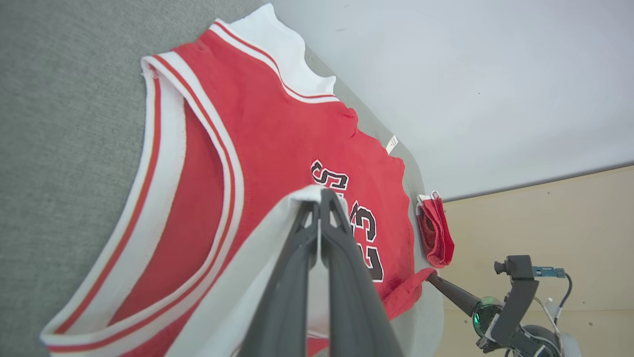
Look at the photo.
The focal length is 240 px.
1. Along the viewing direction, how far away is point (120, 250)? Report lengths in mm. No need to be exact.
115 mm.
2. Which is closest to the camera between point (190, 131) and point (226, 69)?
Point (190, 131).
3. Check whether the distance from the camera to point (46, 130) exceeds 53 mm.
Yes.
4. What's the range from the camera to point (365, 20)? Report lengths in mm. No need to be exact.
442 mm.
